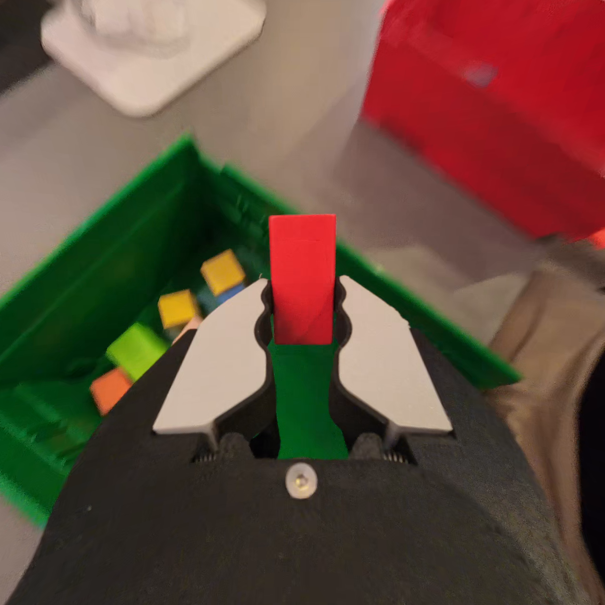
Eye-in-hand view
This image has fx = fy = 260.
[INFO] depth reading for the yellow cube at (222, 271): 232 millimeters
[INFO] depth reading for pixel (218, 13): 328 millimeters
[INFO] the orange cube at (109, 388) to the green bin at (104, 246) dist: 113 millimeters
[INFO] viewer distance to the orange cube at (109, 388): 206 millimeters
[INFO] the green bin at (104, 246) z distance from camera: 174 millimeters
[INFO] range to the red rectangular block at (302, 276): 119 millimeters
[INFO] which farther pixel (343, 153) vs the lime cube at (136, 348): pixel (343, 153)
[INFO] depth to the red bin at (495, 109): 228 millimeters
